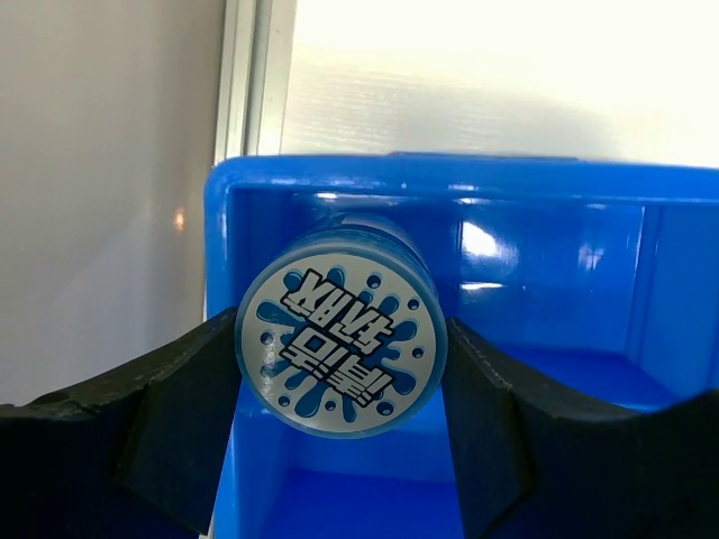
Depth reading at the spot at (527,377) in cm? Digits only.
9.0

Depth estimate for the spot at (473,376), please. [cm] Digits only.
10.1

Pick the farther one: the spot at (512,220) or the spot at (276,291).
spot at (512,220)

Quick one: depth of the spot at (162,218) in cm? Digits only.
23.3

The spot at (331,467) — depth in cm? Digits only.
25.0

